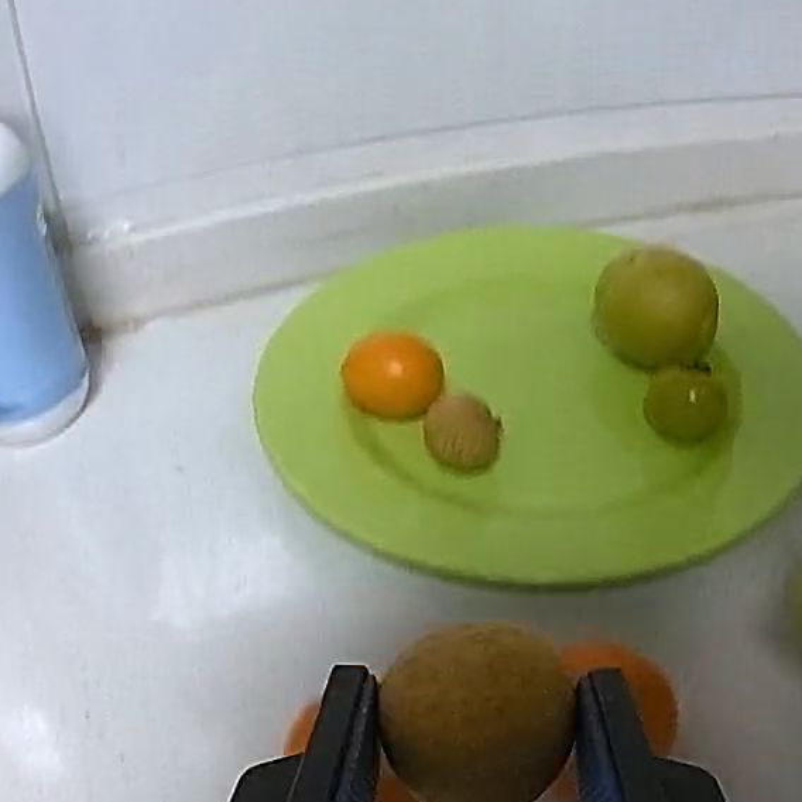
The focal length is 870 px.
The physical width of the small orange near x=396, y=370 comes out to 0.04 m.
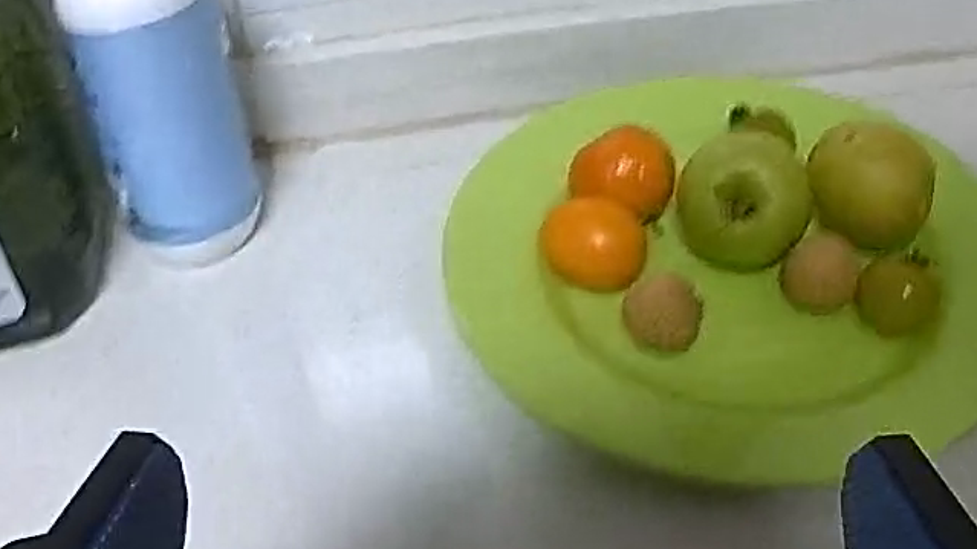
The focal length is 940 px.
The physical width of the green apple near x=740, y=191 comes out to 0.05 m.
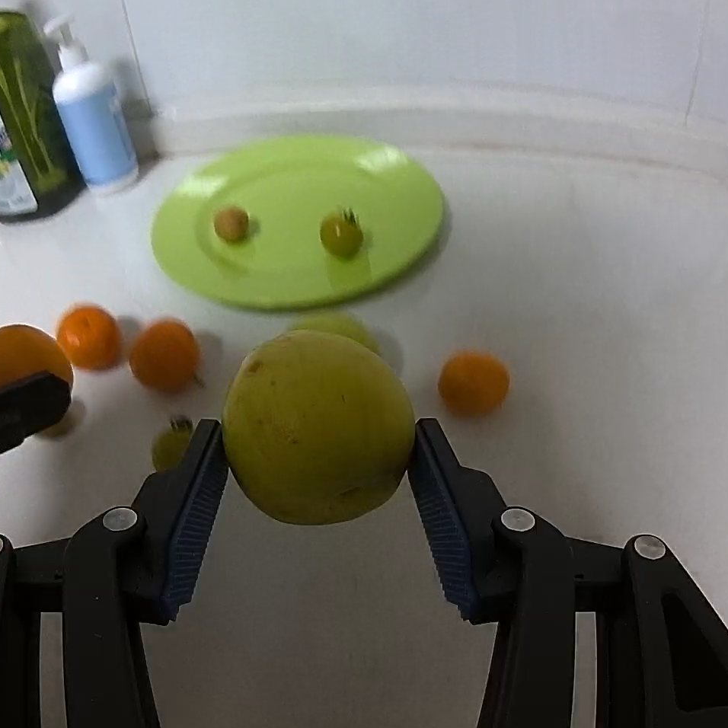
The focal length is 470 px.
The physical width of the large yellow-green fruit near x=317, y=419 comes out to 0.05 m.
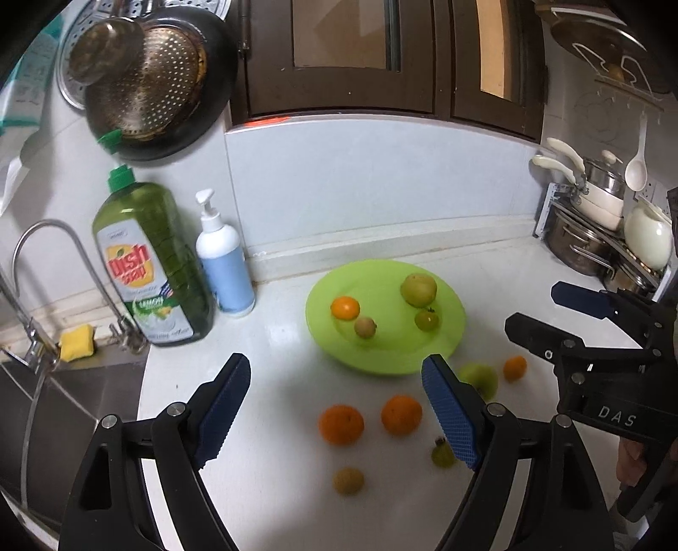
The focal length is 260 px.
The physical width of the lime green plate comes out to 0.22 m.
